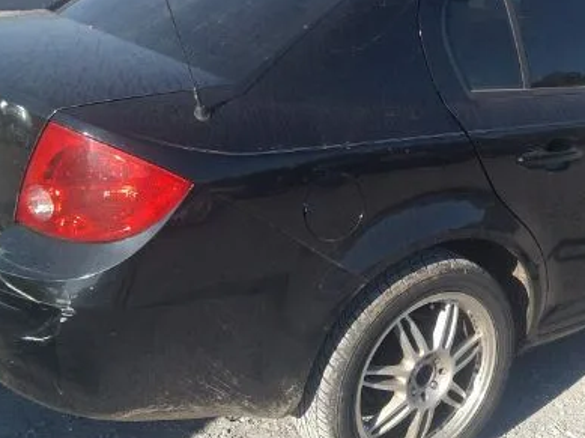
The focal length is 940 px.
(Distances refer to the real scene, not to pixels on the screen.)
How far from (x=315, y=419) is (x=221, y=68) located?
104cm

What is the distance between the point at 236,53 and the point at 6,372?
1.05 metres

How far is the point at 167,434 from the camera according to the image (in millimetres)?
3296

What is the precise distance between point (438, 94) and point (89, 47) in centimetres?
105

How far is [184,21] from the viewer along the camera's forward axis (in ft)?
9.69

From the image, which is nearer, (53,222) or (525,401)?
(53,222)

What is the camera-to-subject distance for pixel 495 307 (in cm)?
298

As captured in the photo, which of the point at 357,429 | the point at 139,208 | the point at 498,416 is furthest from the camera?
the point at 498,416

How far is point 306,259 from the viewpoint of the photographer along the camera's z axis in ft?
8.28

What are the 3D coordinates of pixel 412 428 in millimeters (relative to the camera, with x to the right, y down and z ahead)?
(388, 672, 3010)

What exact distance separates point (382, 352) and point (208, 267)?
774 millimetres

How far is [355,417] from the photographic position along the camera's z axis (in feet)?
9.25

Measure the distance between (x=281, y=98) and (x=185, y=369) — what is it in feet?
2.49

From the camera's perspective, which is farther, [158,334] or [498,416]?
[498,416]

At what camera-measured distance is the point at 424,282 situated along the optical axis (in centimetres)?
276

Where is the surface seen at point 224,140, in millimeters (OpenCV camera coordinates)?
(-168, -199, 2428)

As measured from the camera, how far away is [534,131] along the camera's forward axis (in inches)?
113

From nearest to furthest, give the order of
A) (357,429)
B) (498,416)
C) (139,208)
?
(139,208), (357,429), (498,416)

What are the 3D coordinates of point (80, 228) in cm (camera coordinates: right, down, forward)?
(-52, 2, 243)

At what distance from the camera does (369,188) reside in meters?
2.58

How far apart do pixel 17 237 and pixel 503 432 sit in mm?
1795

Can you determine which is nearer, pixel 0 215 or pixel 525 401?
pixel 0 215

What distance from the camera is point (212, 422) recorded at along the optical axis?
337cm
